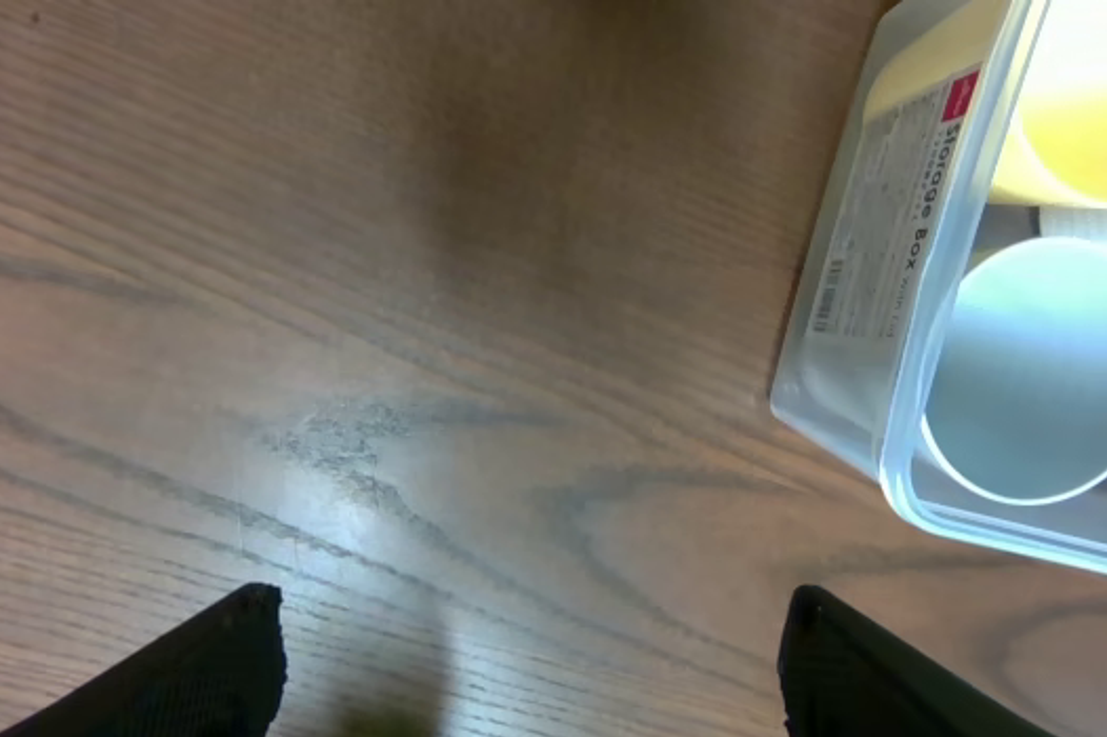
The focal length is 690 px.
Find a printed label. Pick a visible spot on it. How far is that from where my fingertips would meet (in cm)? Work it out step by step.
Where the fingertips would meet: pixel (516, 623), depth ≈ 9.5 cm
Printed label: pixel (889, 213), depth ≈ 20.5 cm
Ahead = object depth - fingertip depth = 20.5 - 9.5 = 11.0 cm
Right of the fingertips ≈ 11.1 cm
Down from the fingertips ≈ -8.4 cm
Distance = √(ahead² + right² + down²) = √(11.0² + 11.1² + (-8.4)²) = 17.7 cm
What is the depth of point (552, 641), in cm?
28.2
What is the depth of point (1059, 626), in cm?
30.7
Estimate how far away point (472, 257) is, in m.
0.255
